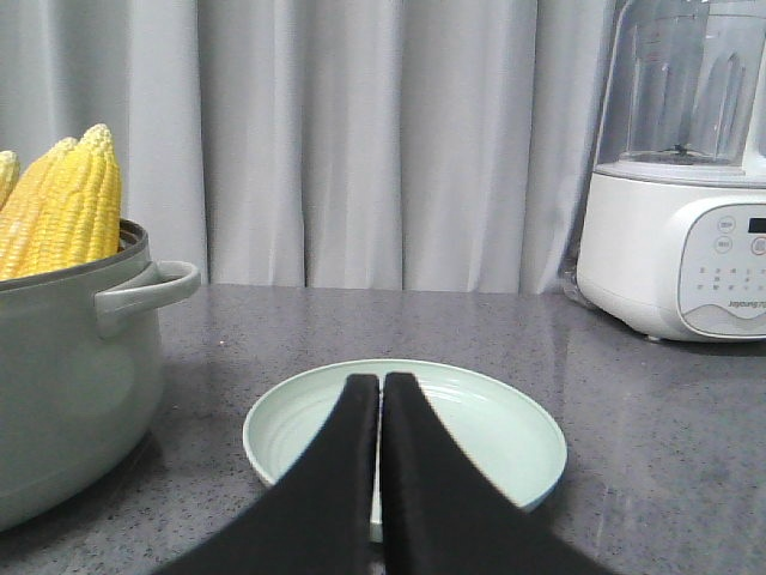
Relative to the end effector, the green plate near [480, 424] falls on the right.
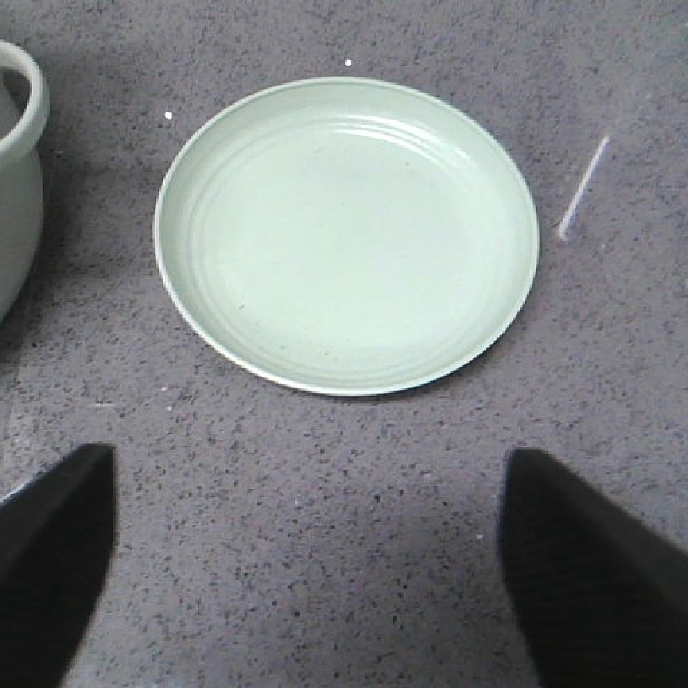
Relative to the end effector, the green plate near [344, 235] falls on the right.
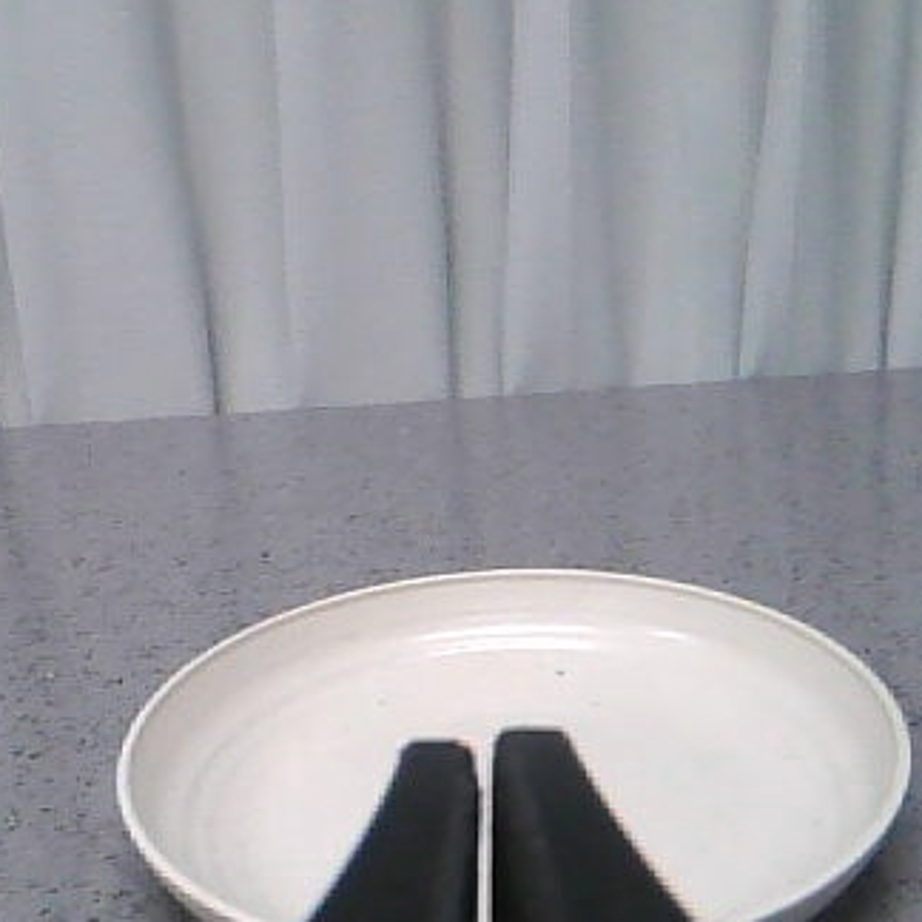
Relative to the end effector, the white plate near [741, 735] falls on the right.
